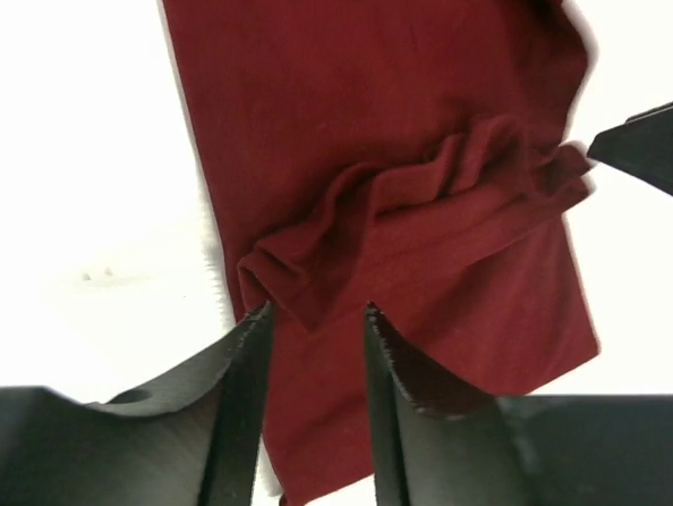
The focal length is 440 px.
Prompt: Depth reading at the spot at pixel x=250, y=320?
Response: I'd estimate 12.9 centimeters.

Prompt: Depth reading at the spot at pixel x=503, y=115?
Response: I'd estimate 24.2 centimeters.

Prompt: Depth reading at the spot at pixel x=172, y=386?
Response: I'd estimate 8.1 centimeters.

Prompt: Depth reading at the spot at pixel x=180, y=308?
Response: I'd estimate 19.1 centimeters.

